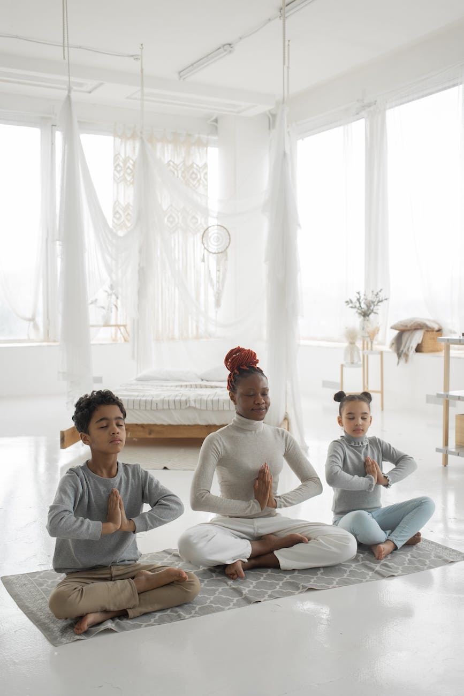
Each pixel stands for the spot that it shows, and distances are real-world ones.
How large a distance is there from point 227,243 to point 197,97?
216 cm

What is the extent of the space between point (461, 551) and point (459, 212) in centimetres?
375

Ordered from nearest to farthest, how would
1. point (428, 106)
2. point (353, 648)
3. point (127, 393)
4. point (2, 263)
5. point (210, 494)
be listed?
1. point (353, 648)
2. point (210, 494)
3. point (127, 393)
4. point (428, 106)
5. point (2, 263)

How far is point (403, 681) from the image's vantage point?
1837mm

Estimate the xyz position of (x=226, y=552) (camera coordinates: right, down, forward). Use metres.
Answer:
(-0.02, 0.74, 2.57)

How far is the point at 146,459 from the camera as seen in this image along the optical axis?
180 inches

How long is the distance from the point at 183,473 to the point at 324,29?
384cm

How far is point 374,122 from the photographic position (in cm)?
687

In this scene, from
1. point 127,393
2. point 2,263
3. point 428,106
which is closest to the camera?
point 127,393

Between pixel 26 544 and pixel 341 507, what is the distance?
1319 millimetres

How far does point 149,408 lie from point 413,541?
2.37m

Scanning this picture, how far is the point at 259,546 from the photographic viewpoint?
105 inches

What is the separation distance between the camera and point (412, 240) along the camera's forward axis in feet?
21.3

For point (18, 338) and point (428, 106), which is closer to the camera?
point (428, 106)

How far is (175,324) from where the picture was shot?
5797 millimetres

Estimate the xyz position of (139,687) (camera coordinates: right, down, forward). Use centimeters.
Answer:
(-24, 86, 181)

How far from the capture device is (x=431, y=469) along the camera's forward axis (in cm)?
427

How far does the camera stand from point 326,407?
22.4 ft

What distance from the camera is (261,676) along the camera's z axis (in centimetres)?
187

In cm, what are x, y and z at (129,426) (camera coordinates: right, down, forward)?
(-71, 55, 492)

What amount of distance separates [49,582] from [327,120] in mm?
6186

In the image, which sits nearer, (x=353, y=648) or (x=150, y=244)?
(x=353, y=648)

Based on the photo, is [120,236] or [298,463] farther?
[120,236]
